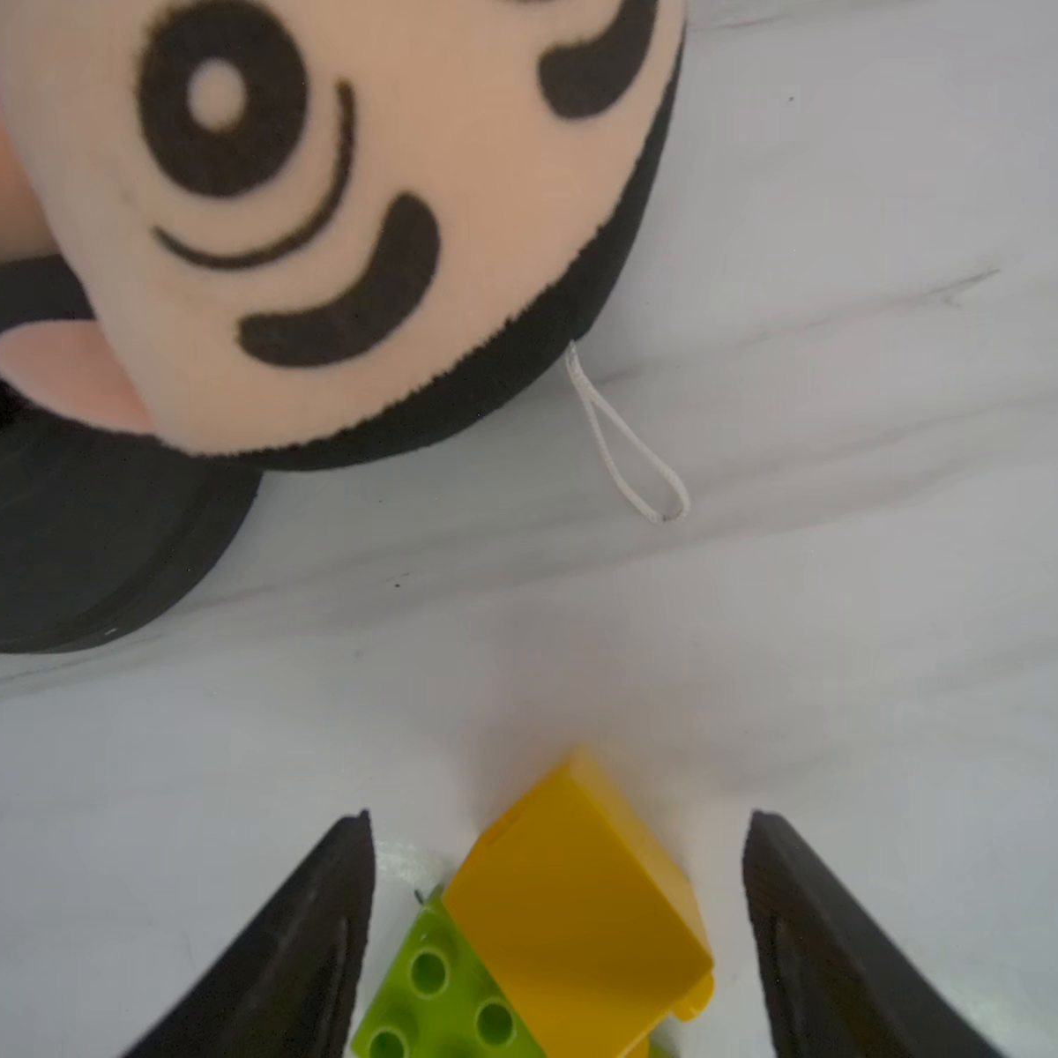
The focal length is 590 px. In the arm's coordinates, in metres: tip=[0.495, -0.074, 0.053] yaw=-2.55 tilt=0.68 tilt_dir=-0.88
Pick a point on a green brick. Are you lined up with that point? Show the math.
Green brick: at (443, 1011)
Going straight down, the gripper lands at: (567, 830)
Error right in the picture ≈ -0.027 m
Error up in the picture ≈ -0.038 m
Picture right, in the arm's axes = (cos(yaw), sin(yaw)) = (cos(-2.55), sin(-2.55)) = (-0.830, -0.558)
Picture up, in the arm's axes = (-sin(yaw), cos(yaw)) = (0.558, -0.830)
Move = error right × picture right + error up × picture up = -0.027 × (-0.830, -0.558) + (-0.038) × (0.558, -0.830) = (0.001, 0.047) m
Goal = tip + move = (0.495, -0.074) + (0.001, 0.047) = (0.496, -0.027) m
Distance to move = √(0.001² + 0.047²) = 0.047 m
Lined up (within 0.02 m)? 0.047 ≥ 0.02, so no
